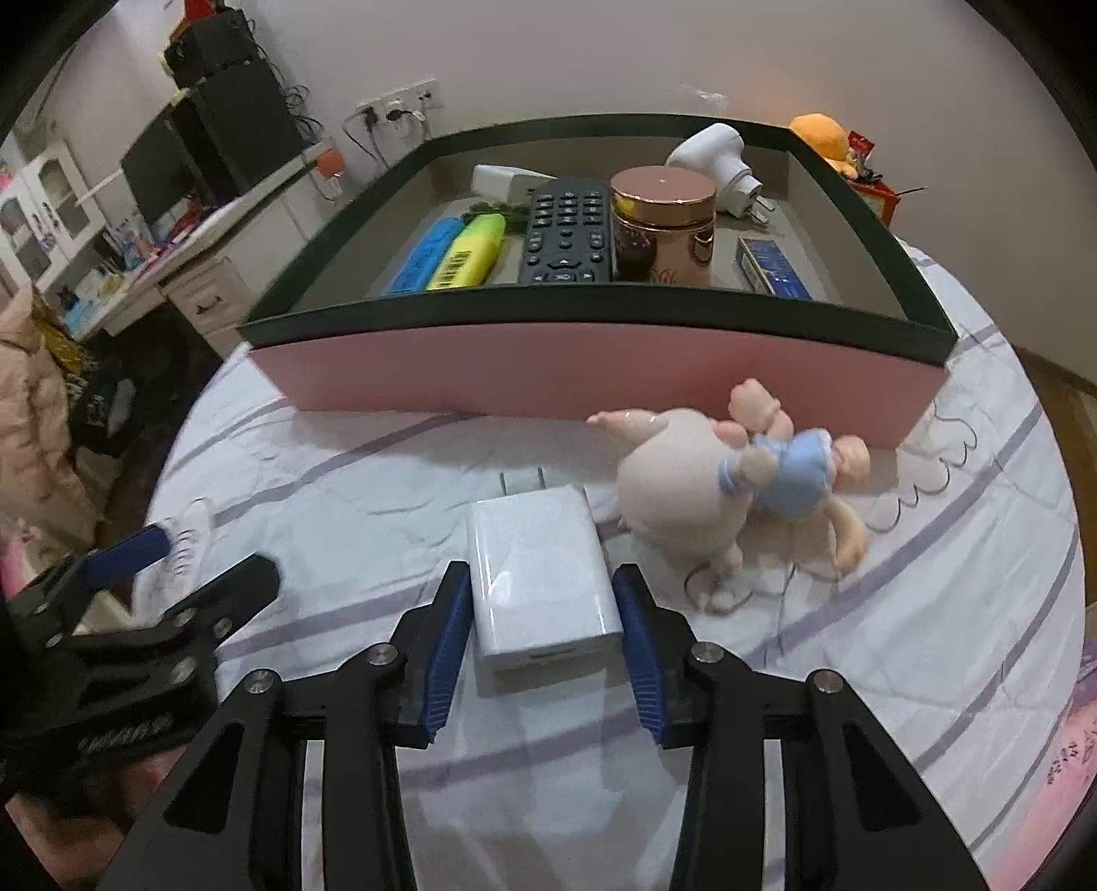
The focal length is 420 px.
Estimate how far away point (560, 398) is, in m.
0.148
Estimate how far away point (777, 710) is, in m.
0.061
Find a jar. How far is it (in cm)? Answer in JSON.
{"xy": [664, 208], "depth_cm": 13.7}
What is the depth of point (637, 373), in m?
0.129
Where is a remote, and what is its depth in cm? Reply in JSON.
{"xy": [569, 245], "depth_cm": 18.0}
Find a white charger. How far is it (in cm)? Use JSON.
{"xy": [542, 595], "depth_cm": 10.5}
